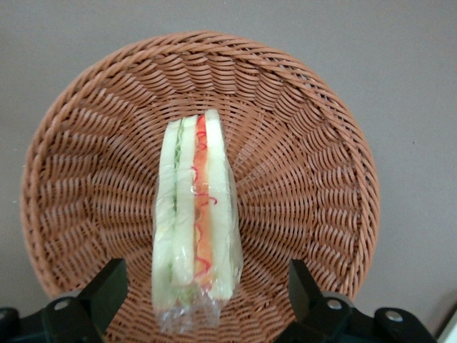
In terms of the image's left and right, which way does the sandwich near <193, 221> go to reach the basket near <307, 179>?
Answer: right
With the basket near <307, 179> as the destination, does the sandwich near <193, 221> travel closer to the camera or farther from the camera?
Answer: farther
